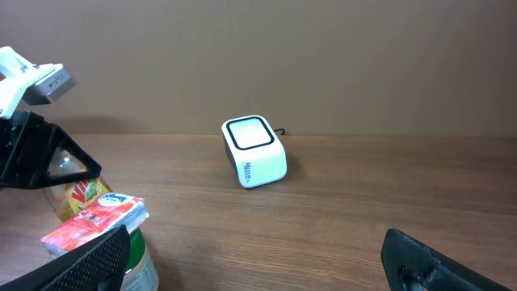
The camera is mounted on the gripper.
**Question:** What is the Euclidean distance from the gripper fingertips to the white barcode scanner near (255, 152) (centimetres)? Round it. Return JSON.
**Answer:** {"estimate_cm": 35}

